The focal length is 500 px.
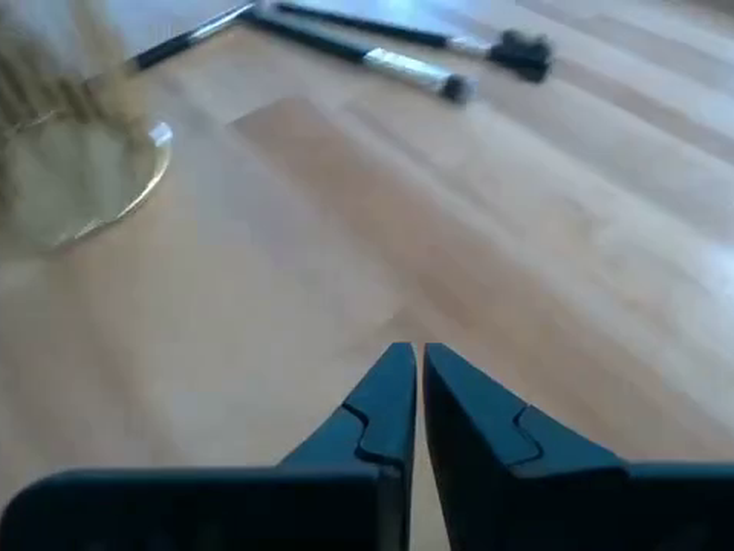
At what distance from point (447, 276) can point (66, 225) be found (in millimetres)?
132

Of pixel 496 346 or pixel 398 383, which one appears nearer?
pixel 398 383

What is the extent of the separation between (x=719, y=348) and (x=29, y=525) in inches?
6.54

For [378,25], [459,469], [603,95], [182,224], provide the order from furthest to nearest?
[378,25]
[603,95]
[182,224]
[459,469]

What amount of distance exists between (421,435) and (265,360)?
0.05 m

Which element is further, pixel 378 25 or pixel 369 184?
pixel 378 25

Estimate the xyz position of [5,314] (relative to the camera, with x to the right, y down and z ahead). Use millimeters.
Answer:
(-113, 12, 157)

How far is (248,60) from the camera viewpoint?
249 mm

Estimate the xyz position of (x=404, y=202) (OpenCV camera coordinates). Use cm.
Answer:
(1.4, -2.7, 18.3)

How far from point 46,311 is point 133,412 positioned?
0.05 meters

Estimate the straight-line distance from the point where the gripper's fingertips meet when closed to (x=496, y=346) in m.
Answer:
0.04

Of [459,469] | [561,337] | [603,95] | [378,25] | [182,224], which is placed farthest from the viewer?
[378,25]

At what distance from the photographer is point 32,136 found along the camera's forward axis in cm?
16.2

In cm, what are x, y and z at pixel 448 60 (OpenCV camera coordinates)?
(4.0, -10.6, 24.4)

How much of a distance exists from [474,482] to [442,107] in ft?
0.60

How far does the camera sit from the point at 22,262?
0.17m

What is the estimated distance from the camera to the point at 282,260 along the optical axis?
0.548ft

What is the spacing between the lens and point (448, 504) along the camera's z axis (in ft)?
0.28

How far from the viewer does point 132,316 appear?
0.15m

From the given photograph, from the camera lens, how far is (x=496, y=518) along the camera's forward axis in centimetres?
6.3

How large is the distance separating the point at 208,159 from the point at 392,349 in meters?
0.14

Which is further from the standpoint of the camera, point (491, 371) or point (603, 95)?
point (603, 95)

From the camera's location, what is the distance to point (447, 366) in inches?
3.62

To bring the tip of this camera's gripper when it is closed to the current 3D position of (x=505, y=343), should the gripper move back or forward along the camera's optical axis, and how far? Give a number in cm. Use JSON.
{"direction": "forward", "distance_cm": 3.7}

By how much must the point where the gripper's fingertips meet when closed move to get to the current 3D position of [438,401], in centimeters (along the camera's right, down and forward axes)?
(0.0, 0.4, -2.0)

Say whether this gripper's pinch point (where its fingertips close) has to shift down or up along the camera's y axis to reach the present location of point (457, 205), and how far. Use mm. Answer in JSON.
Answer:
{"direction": "up", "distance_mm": 44}

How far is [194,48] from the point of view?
0.26m
